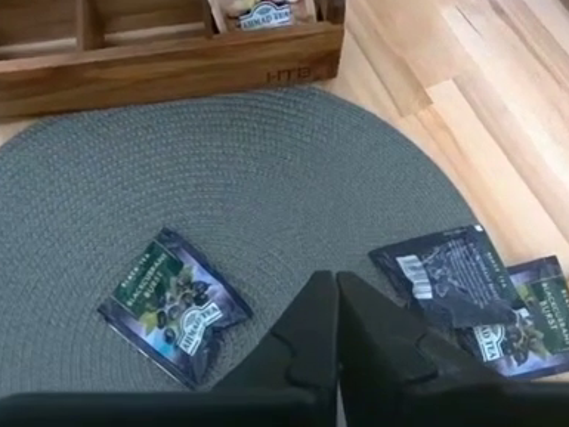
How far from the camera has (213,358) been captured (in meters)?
0.269

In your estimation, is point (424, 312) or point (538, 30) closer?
point (424, 312)

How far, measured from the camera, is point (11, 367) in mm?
270

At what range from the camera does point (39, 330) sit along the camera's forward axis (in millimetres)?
277

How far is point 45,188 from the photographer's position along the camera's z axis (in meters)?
0.305

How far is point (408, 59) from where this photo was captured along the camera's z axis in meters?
0.346

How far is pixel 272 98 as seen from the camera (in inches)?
13.02

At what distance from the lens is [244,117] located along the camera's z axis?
1.067ft

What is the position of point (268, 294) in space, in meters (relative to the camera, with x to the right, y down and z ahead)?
(-0.010, 0.048, 0.286)

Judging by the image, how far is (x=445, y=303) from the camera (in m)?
0.265

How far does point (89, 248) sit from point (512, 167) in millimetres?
278

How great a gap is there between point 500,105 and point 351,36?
0.118 metres

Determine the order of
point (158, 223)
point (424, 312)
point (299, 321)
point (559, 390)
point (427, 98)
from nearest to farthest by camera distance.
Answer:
1. point (559, 390)
2. point (299, 321)
3. point (424, 312)
4. point (158, 223)
5. point (427, 98)

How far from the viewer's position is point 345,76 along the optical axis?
340 mm

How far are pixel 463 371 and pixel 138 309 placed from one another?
0.243 metres

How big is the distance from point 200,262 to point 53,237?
0.094m

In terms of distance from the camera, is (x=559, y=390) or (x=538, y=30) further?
(x=538, y=30)

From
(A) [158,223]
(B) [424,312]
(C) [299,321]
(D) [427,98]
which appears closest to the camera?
(C) [299,321]

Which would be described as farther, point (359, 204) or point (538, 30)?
point (538, 30)

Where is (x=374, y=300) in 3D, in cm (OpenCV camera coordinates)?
(1.7, 1.6, 8.8)

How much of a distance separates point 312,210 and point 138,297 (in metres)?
0.117

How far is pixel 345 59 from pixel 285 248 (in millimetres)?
148

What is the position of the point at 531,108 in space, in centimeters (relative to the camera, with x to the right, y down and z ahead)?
(17.5, -7.4, 33.4)
